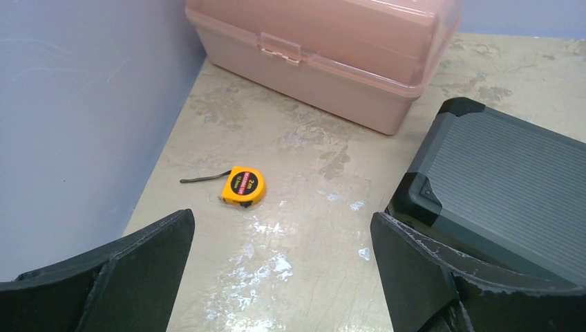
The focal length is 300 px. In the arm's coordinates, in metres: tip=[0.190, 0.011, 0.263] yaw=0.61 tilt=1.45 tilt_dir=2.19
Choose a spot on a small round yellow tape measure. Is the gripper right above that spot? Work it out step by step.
Small round yellow tape measure: at (244, 187)
Where the gripper would land: (299, 308)
Error right in the image ≈ -0.079 m
Error up in the image ≈ 0.156 m
Image right, in the arm's axes = (cos(yaw), sin(yaw)) = (cos(0.61), sin(0.61)) = (0.820, 0.573)
Image up, in the arm's axes = (-sin(yaw), cos(yaw)) = (-0.573, 0.820)
Move = error right · image right + error up · image up = -0.079 · (0.820, 0.573) + 0.156 · (-0.573, 0.820) = (-0.154, 0.083) m
New position = tip + move = (0.190, 0.011) + (-0.154, 0.083) = (0.036, 0.094) m
Length of the move = √((-0.154)² + 0.083²) = 0.175 m
Lined up (within 0.02 m)? 0.175 ≥ 0.02, so no
